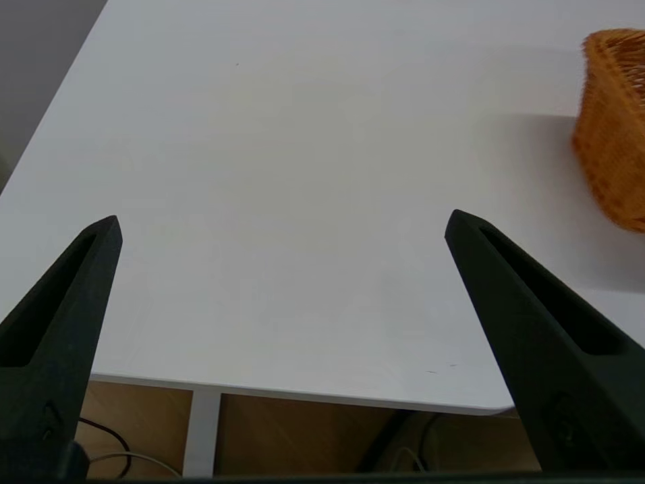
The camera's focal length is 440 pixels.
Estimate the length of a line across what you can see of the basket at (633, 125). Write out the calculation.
Physical size ≈ 18.1 cm
Opposite edges: (627, 29), (627, 229)
Apparent size = 229 - 29 = 200 px
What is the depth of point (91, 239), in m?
0.107
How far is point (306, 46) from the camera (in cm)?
51.7
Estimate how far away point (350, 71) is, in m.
0.493
